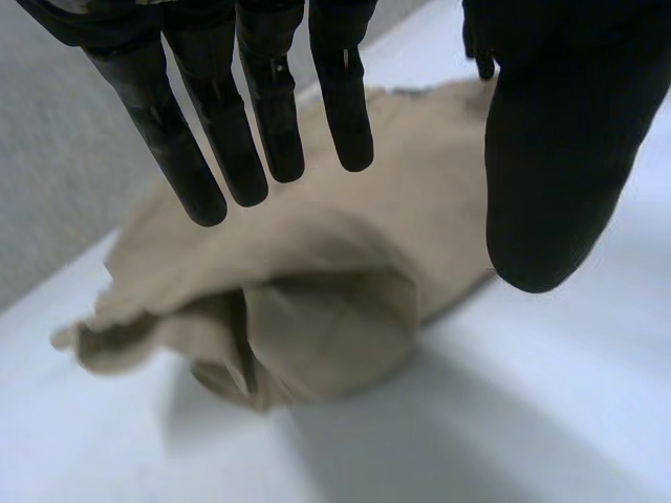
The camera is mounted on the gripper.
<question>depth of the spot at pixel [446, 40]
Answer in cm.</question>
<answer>59.8 cm</answer>
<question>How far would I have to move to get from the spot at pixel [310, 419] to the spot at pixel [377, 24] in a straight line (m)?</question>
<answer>0.884 m</answer>
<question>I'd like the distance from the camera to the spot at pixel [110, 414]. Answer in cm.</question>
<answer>28.8 cm</answer>
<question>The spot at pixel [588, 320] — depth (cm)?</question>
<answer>19.6 cm</answer>
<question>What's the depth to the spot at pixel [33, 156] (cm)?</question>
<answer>61.8 cm</answer>
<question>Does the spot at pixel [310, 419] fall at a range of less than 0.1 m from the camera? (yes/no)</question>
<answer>No</answer>
